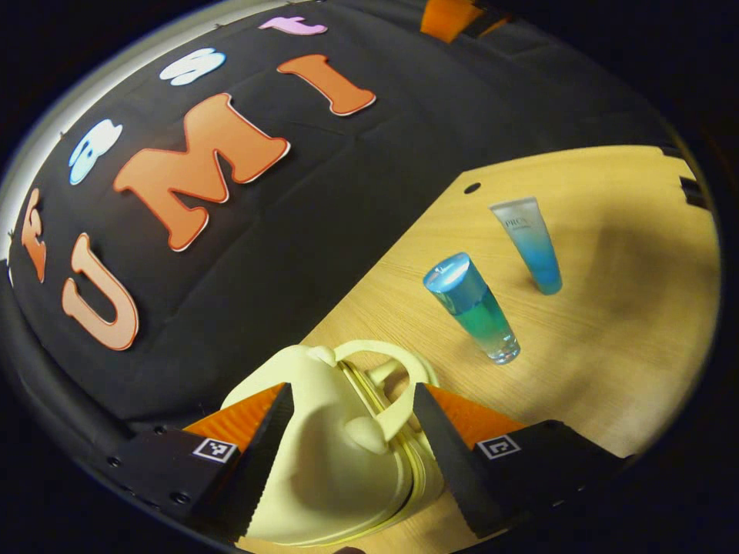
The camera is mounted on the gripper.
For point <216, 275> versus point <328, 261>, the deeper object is point <328, 261>.
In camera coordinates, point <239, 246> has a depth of 473 mm.
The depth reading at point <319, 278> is 572 mm.
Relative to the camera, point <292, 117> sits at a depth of 453 mm.
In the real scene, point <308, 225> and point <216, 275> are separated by 248 mm, point to point.
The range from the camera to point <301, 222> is 527 mm.
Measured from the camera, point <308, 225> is 537 mm away.
